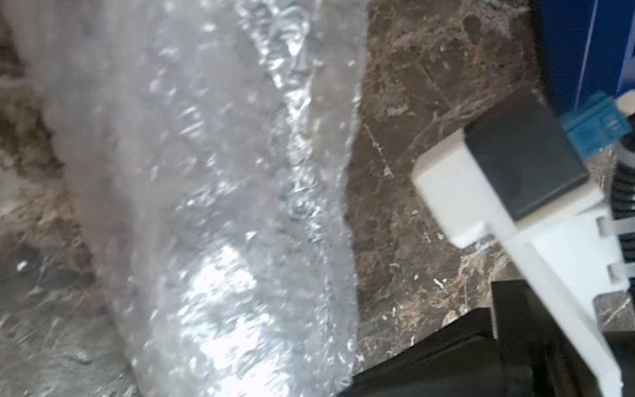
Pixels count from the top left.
Tell me the distance from the viewpoint to point column 535, row 162. In metres, please.
0.138m.
Point column 480, row 217 is how far from point column 535, row 162 in metres?
0.022m.
Give the depth of point column 630, row 14 relative to the camera. In metres, please.
0.282m.
How far would I have to move to get from point column 3, row 295 to point column 454, row 347 in a straight line in metres?
0.166m.
Estimate the distance from the camera to point column 480, row 217. In metres, please.
0.143m.
Less than 0.09m from the camera: is that where point column 66, row 323 is?
No.
